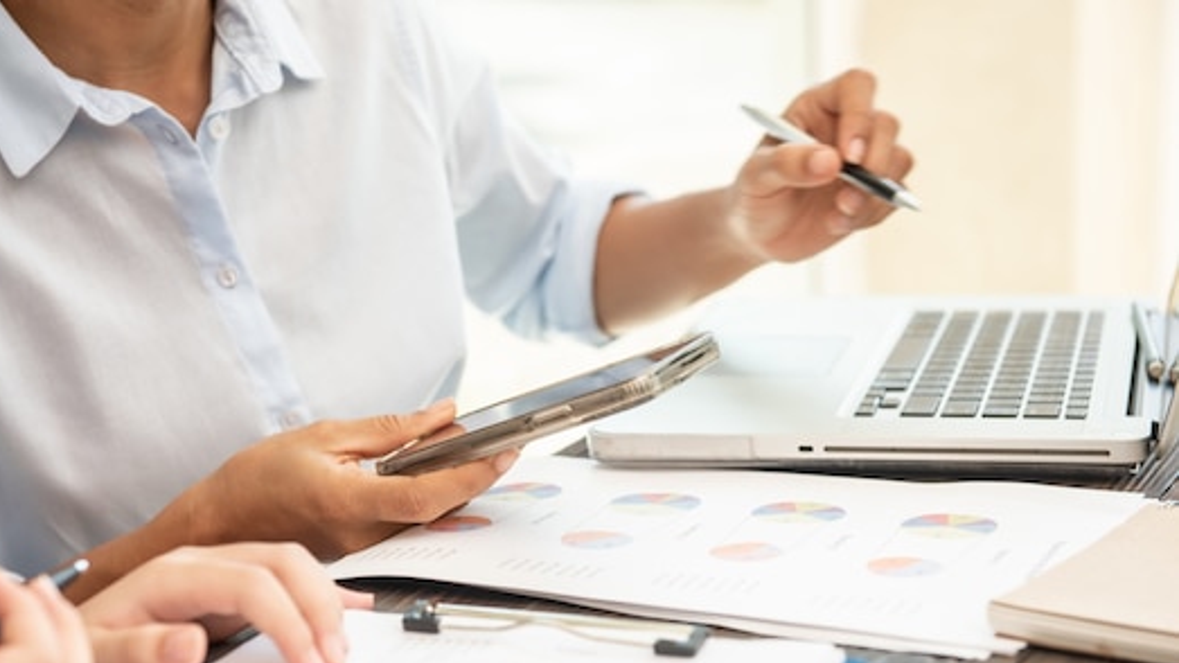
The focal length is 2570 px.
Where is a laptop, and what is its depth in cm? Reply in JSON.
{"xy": [911, 386], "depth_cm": 110.4}
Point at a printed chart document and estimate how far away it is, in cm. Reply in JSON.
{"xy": [758, 551], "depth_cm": 94.2}
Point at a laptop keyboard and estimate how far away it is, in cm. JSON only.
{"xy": [990, 366], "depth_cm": 112.7}
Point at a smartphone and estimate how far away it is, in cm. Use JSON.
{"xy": [553, 409], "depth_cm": 94.6}
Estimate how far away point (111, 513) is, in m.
1.190
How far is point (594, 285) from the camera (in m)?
1.433
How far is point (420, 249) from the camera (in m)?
1.300
